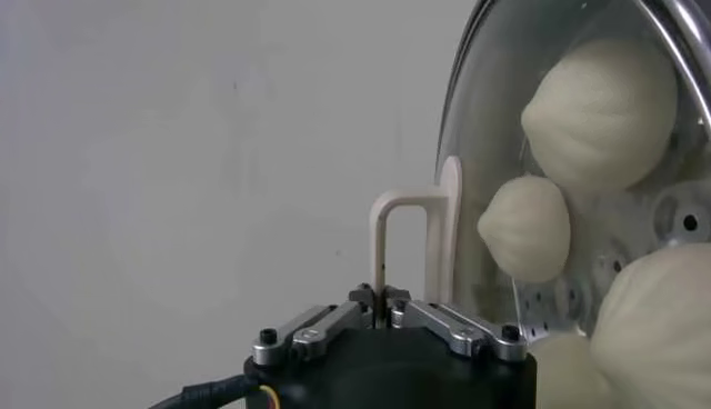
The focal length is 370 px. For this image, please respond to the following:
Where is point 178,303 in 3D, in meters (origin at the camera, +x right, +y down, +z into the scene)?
(-0.261, 0.138, 0.524)

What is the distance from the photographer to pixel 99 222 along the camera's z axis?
0.498m

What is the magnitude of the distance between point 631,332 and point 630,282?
0.033 metres

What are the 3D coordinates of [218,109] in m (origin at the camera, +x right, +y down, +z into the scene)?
(-0.183, -0.128, 0.473)

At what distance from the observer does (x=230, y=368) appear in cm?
54.8

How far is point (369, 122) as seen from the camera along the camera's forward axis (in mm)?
478

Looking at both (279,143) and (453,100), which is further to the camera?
(279,143)

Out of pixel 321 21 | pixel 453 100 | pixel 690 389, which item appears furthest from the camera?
pixel 321 21

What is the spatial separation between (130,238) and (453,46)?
506mm

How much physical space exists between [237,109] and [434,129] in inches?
10.22

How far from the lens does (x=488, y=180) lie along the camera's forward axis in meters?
0.295

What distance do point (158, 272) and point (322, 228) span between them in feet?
0.799

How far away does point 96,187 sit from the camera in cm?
48.8

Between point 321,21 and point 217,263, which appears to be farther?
point 217,263

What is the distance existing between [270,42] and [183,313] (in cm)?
39.6

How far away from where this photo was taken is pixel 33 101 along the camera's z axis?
0.466 meters

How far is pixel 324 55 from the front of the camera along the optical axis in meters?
0.463

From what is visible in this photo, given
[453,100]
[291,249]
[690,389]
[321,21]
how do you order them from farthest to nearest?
1. [291,249]
2. [321,21]
3. [453,100]
4. [690,389]

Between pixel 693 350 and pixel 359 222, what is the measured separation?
403 mm

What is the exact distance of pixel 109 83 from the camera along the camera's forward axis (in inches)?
18.26

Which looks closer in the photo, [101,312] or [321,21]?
[321,21]

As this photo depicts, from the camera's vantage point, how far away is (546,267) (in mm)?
242

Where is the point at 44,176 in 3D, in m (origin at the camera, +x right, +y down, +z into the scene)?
(-0.421, -0.043, 0.483)
